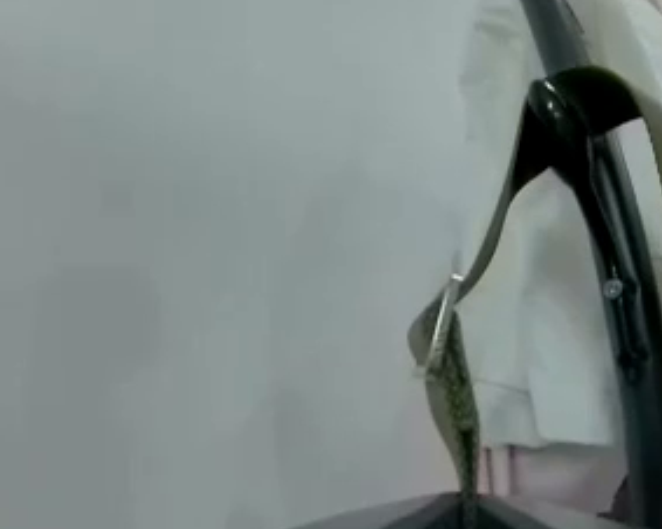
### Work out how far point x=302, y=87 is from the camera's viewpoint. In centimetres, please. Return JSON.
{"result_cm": 35.1}

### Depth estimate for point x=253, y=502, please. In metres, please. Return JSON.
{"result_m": 0.236}

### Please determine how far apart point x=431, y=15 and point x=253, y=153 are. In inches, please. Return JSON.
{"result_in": 15.4}

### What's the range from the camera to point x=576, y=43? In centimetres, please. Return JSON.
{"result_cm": 14.5}

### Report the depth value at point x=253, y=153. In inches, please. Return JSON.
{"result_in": 12.3}

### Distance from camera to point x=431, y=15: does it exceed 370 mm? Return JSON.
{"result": true}

